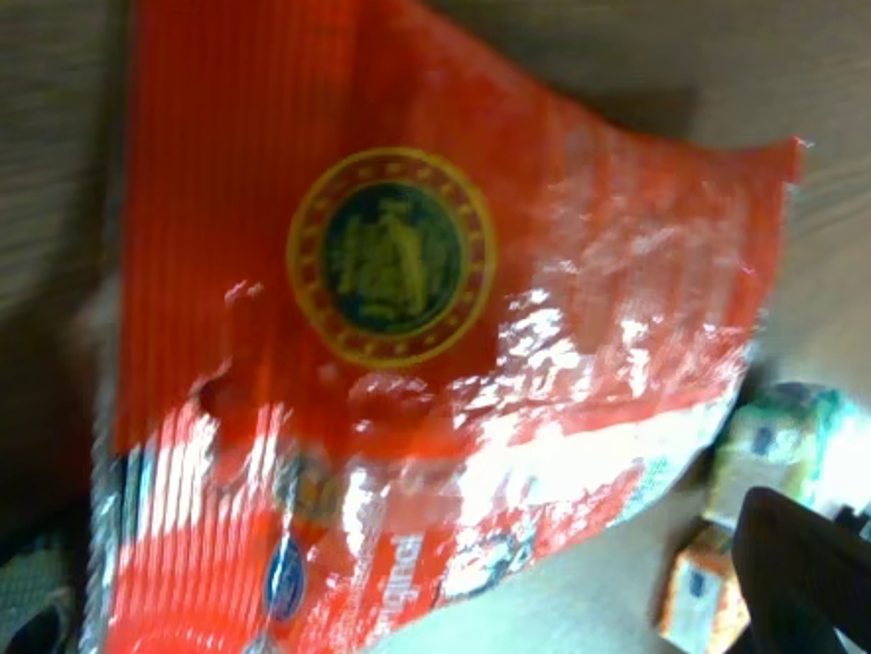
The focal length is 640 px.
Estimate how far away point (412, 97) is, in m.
0.08
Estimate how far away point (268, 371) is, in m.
0.09
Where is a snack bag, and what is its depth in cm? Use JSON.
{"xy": [450, 272], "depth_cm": 8.9}
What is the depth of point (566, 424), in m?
0.11
